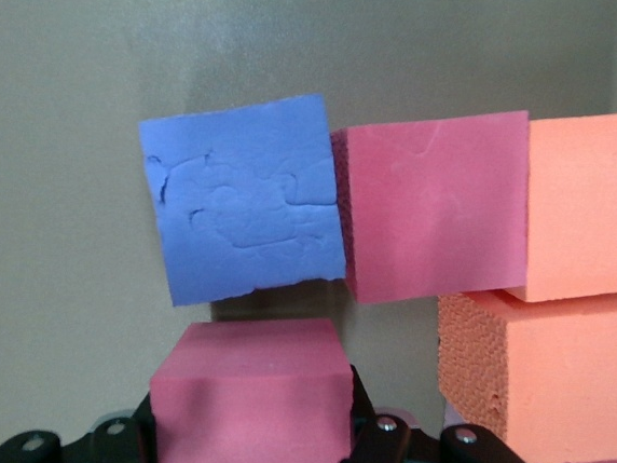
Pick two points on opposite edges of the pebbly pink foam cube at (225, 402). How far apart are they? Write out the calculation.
True size ≈ 5.7 cm
Edge pixels: (151, 402), (351, 402)
Size in pixels = 351 − 151 = 200 px
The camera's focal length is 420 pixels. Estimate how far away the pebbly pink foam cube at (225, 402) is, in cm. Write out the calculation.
Depth = focal length × true size ÷ size in pixels = 420 × 5.7 ÷ 200 = 12.0 cm
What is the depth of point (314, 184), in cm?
12.9
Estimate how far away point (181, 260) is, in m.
0.132
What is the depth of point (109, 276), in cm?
19.7
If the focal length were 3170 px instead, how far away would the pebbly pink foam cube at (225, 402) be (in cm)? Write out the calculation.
Depth = focal length × true size ÷ size in pixels = 3170 × 5.7 ÷ 200 = 90.3 cm
